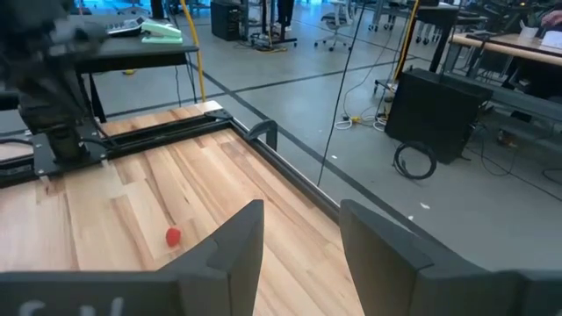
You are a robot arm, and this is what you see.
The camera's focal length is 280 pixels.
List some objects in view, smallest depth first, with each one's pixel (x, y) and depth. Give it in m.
- red strawberry: [173, 235]; 0.450 m
- wooden desk: [143, 211]; 0.508 m
- wooden desk: [511, 45]; 1.933 m
- coiled black cable: [399, 165]; 2.087 m
- black computer tower: [438, 111]; 2.104 m
- white cup: [526, 32]; 2.180 m
- black computer tower: [225, 16]; 4.892 m
- white office chair: [343, 14]; 5.264 m

